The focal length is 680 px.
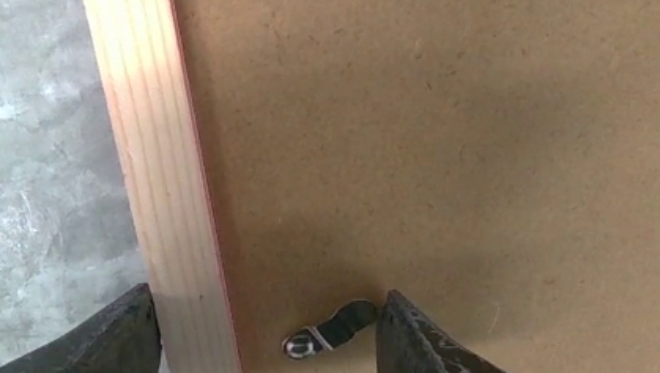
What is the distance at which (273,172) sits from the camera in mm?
141

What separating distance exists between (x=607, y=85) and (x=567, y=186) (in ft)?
0.073

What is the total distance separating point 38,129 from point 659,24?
12.7 cm

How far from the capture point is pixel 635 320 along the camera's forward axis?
163 millimetres

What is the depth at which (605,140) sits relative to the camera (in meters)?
0.146

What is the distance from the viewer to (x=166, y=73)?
5.14 inches

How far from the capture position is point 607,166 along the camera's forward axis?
14.8 centimetres

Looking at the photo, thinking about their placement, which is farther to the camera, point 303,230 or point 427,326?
point 303,230

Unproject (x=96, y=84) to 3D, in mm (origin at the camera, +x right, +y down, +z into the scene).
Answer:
(-48, -21, 137)

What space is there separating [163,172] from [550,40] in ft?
0.266

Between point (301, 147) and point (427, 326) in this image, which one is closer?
point (427, 326)

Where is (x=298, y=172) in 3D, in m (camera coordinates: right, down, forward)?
(-0.007, -0.003, 0.141)

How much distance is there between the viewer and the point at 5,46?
132 millimetres

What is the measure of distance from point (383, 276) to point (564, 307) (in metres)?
0.044

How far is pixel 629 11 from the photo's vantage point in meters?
0.136

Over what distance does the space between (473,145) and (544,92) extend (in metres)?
0.017

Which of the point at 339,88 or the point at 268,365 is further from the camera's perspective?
the point at 268,365

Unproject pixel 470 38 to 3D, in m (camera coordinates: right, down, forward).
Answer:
(0.027, -0.029, 0.135)

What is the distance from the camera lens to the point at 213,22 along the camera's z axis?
129 mm

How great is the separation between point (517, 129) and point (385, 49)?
1.29 inches

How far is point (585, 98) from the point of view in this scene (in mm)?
142
